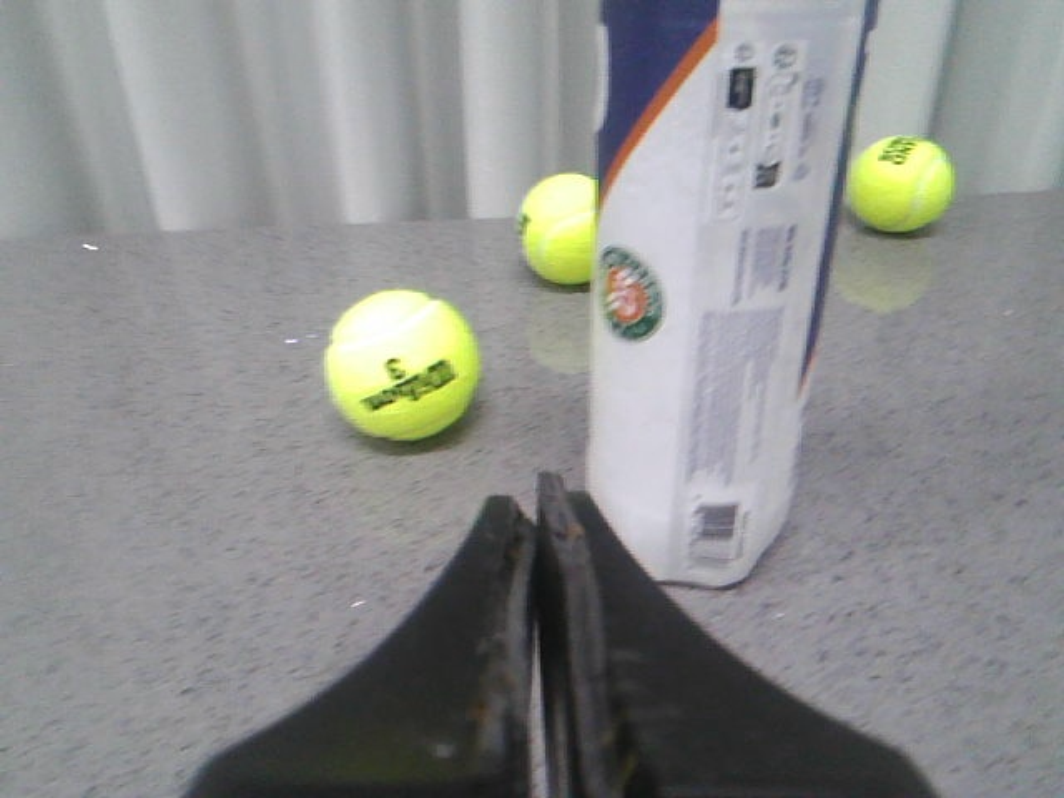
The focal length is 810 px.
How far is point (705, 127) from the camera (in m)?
0.207
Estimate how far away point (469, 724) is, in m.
0.064
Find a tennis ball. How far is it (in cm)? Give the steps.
Pixel: (401, 356)
Opposite edges: (325, 364), (479, 364)
Size in pixels = 479 - 325 = 154 px
Real size ~ 6.7 cm
Depth = focal length * real size / size in pixels = 810 * 6.7 / 154 = 35.2 cm
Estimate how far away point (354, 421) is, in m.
0.358
